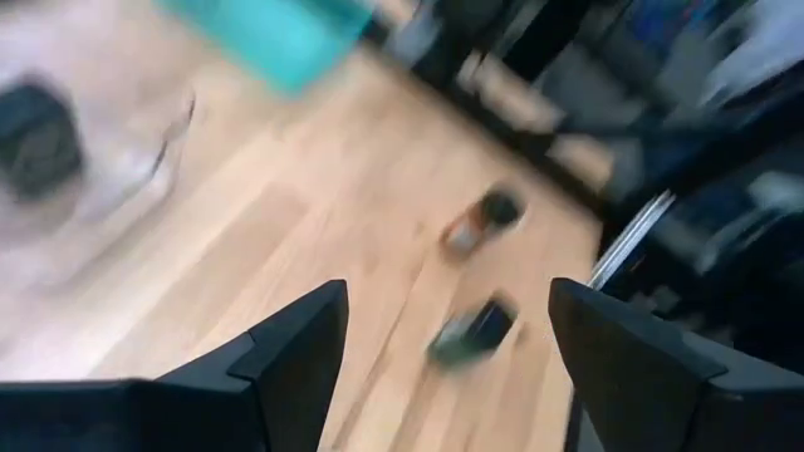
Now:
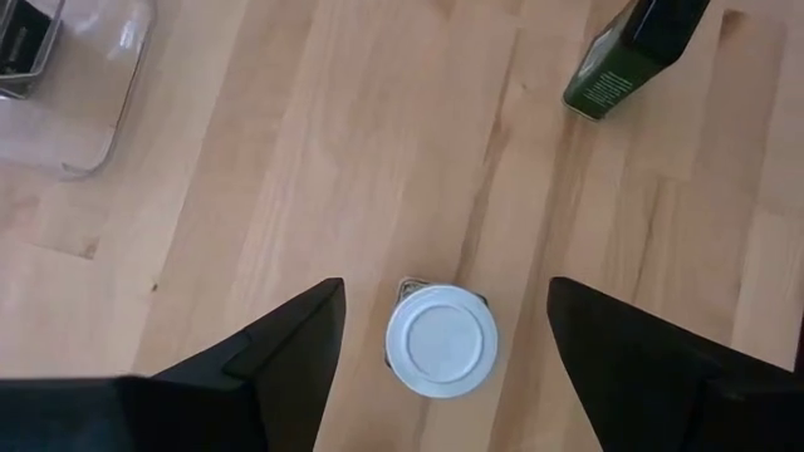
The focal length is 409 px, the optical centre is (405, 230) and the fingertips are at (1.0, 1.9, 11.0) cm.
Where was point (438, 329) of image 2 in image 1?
out of view
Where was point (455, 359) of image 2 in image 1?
out of view
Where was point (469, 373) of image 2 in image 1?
out of view
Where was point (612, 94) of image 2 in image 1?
[457, 354]
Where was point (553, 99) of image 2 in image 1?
[417, 351]
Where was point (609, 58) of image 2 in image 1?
[460, 337]
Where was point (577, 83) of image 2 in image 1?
[439, 342]
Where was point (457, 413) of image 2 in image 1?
out of view
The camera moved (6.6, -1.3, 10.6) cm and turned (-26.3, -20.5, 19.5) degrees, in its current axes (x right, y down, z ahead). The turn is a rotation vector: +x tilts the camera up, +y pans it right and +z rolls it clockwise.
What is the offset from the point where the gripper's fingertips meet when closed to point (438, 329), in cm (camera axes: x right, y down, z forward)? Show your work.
Same point in image 1: out of view, so can't triangulate
Depth ≈ 16.0 cm
Right of the camera = (x - centre x) · depth / focal length = (438 - 405) · 16.0 / 409 = 1.3 cm
Down from the camera = (y - centre y) · depth / focal length = (329 - 230) · 16.0 / 409 = 3.9 cm
From the fingertips = (right, down, depth) - fingertips = (1.3, 3.9, 16.0) - (1.0, 1.9, 11.0) = (0.3, 2.0, 5.0) cm
Is that point where the fingertips would close? no
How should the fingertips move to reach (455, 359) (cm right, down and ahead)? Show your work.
Same point in image 1: out of view, so can't triangulate
Depth ≈ 15.9 cm
Right of the camera = (x - centre x) · depth / focal length = (455 - 405) · 15.9 / 409 = 1.9 cm
Down from the camera = (y - centre y) · depth / focal length = (359 - 230) · 15.9 / 409 = 5.0 cm
From the fingertips = (right, down, depth) - fingertips = (1.9, 5.0, 15.9) - (1.0, 1.9, 11.0) = (0.9, 3.1, 4.9) cm
Is that point where the fingertips would close? no
